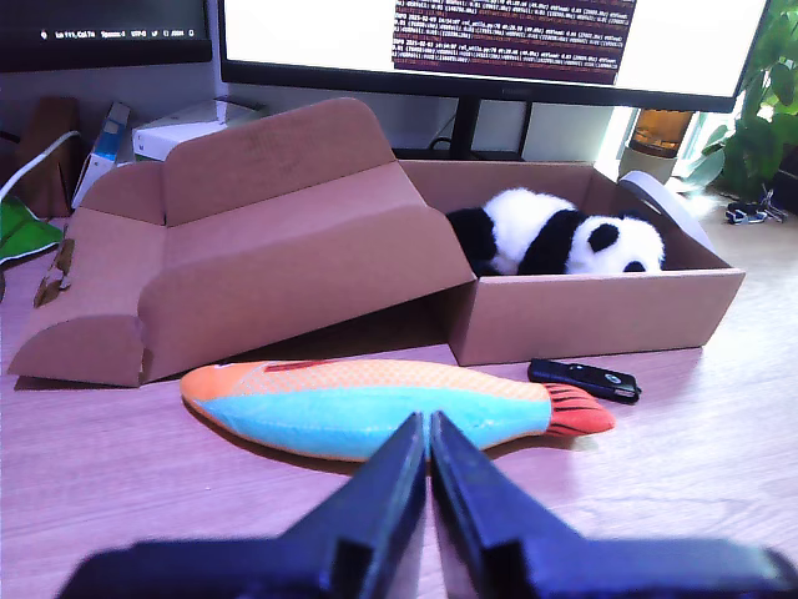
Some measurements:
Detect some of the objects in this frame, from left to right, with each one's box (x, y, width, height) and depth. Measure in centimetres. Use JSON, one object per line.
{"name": "computer monitor", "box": [0, 0, 212, 72], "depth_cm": 40.4}
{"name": "green fabric", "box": [0, 196, 62, 69], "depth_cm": 42.4}
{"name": "cardboard box", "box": [9, 100, 465, 287], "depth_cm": 42.5}
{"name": "cardboard box", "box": [15, 96, 71, 122], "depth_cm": 46.9}
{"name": "white box", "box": [132, 100, 134, 61], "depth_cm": 48.6}
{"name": "fish plush toy", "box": [181, 359, 434, 103], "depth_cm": 26.6}
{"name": "computer monitor", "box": [218, 0, 549, 156], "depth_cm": 59.9}
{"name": "cardboard box", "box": [403, 161, 341, 205], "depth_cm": 35.5}
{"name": "panda plush toy", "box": [446, 188, 219, 88], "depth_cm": 43.4}
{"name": "black car key", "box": [527, 359, 115, 45], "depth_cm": 36.1}
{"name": "brown bottle", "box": [628, 109, 65, 49], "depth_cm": 70.6}
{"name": "green plant", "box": [698, 0, 100, 201], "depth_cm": 70.5}

